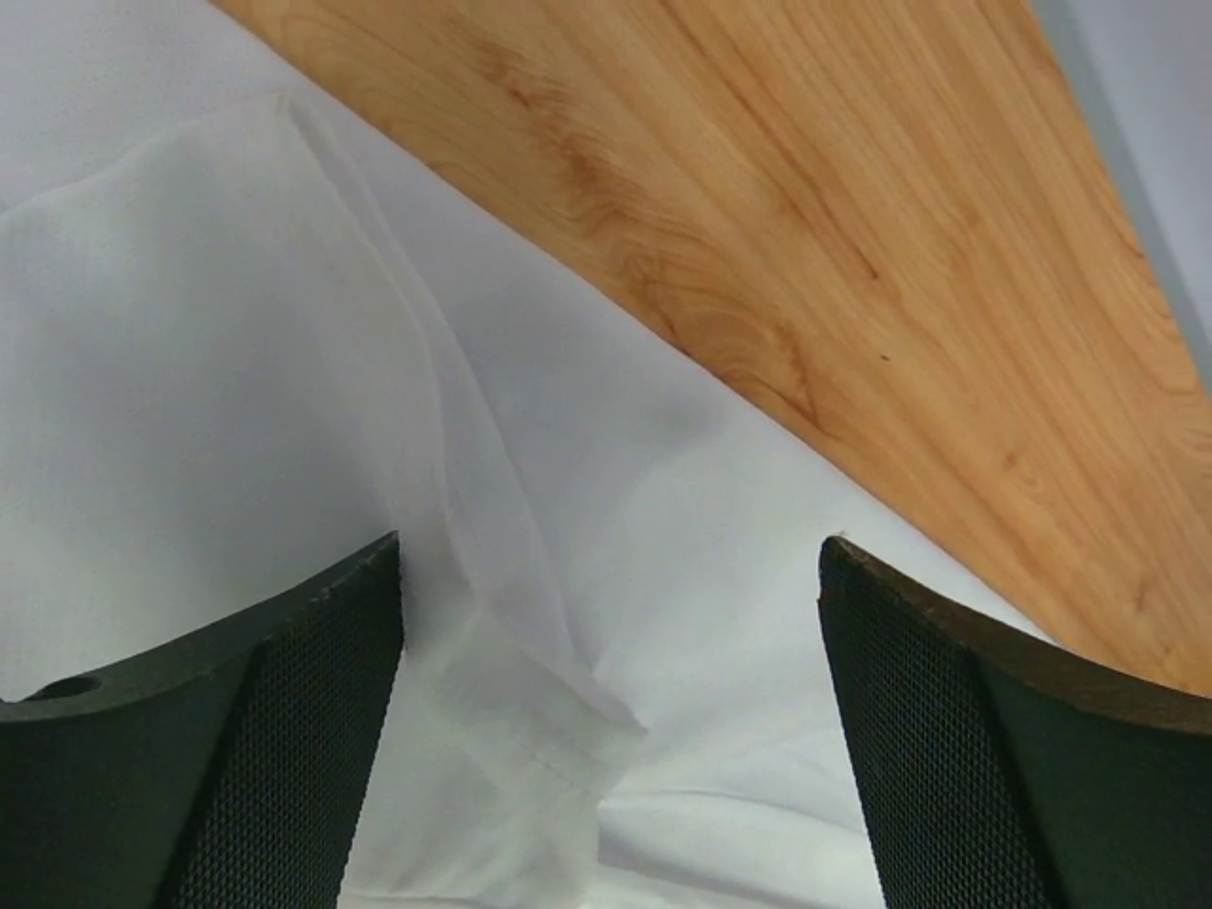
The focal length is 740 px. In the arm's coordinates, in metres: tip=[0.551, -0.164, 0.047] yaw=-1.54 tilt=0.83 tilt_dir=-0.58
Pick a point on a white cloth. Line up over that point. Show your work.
White cloth: pixel (237, 411)
Going straight down, the gripper lands at: (543, 521)
Offset right in the picture ≈ -0.063 m
Offset up in the picture ≈ 0.031 m
Picture right, in the arm's axes = (cos(yaw), sin(yaw)) = (cos(-1.54), sin(-1.54)) = (0.031, -1.000)
Picture up, in the arm's axes = (-sin(yaw), cos(yaw)) = (1.000, 0.031)
Move = offset right * picture right + offset up * picture up = -0.063 * (0.031, -1.000) + 0.031 * (1.000, 0.031) = (0.029, 0.064) m
Goal = tip + move = (0.551, -0.164) + (0.029, 0.064) = (0.580, -0.100) m
Distance to move = sqrt(0.029^2 + 0.064^2) = 0.070 m
Lined up to begin with (within 0.02 m)? 0.070 >= 0.02, so no
